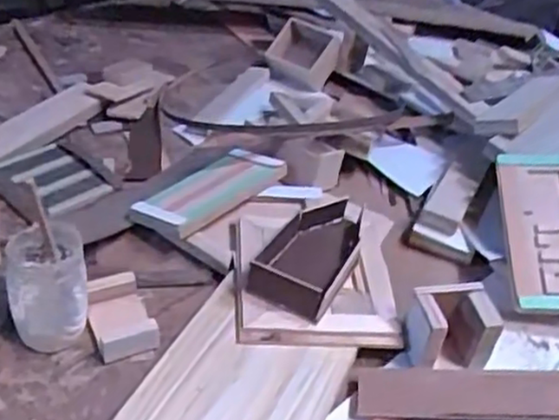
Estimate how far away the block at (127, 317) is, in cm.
62.7
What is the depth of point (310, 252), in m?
0.66
